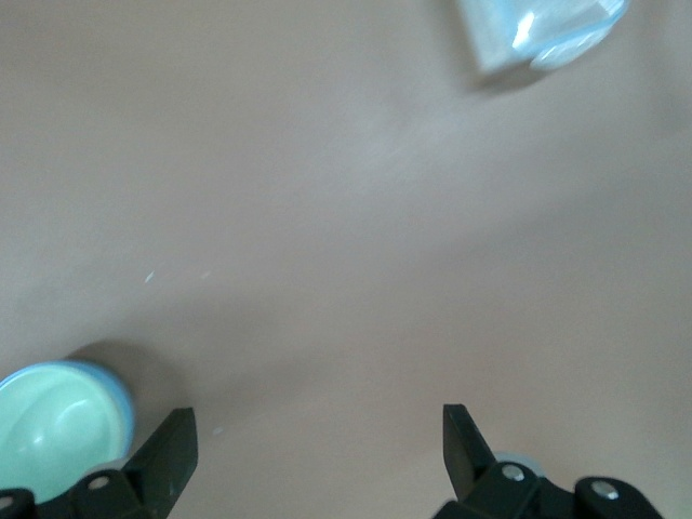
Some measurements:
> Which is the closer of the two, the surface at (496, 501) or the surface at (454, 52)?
the surface at (496, 501)
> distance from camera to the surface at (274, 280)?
46.5 cm
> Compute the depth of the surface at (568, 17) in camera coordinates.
43.3 cm
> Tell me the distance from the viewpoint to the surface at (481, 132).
47.9 cm
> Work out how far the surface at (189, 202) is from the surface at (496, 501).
42.4 cm
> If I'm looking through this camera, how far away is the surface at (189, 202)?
44.7 cm
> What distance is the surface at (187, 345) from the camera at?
46.5 cm
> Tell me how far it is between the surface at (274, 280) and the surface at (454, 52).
32.5 cm
